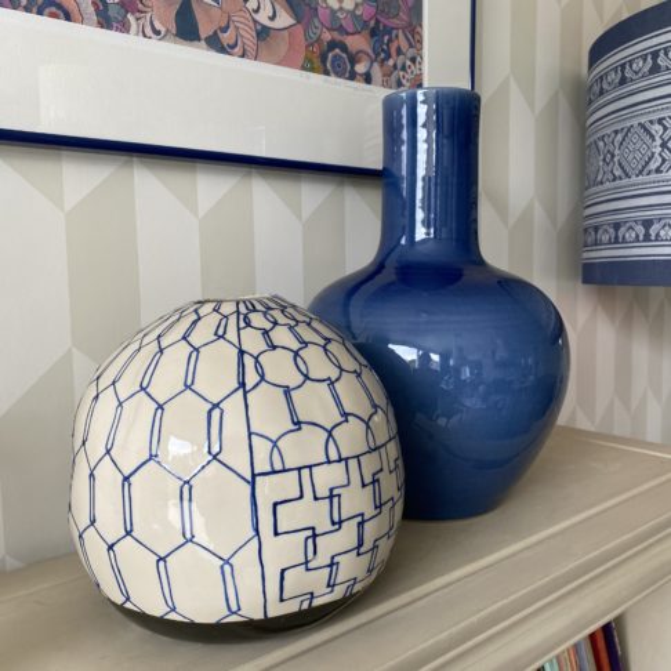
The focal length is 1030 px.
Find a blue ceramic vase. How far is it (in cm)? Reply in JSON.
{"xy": [450, 316], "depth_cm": 72.5}
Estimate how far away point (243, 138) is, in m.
0.829
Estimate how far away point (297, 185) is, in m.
0.891
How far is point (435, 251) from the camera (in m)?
0.785
